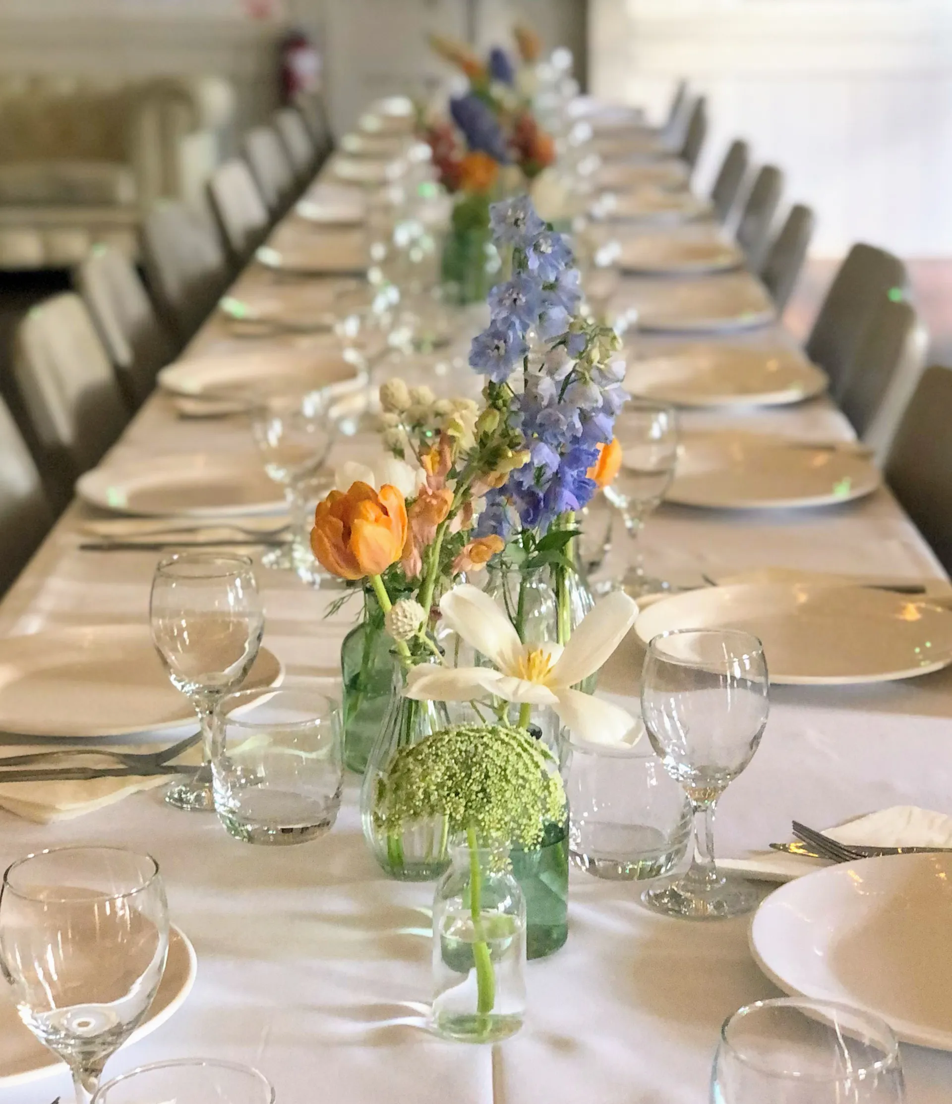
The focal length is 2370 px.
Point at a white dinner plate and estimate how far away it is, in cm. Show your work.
Pixel: (768, 473)
Opposite edges: (675, 471), (880, 476)
Size in the image = sqrt((880 - 675)^2 + (476 - 471)^2) = 205 px
Actual size ≈ 28.6 cm
Distance = focal length * actual size / size in the image = 2370 * 28.6 / 205 = 330.6 cm
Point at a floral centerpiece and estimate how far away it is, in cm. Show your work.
Pixel: (483, 159)
Opposite edges: (469, 301), (494, 49)
Size in the image = sqrt((494 - 469)^2 + (301 - 49)^2) = 253 px
Actual size ≈ 48.0 cm
Distance = focal length * actual size / size in the image = 2370 * 48.0 / 253 = 449.6 cm
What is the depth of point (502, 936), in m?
2.003
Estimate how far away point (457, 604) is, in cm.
204.9
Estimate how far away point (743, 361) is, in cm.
402.2
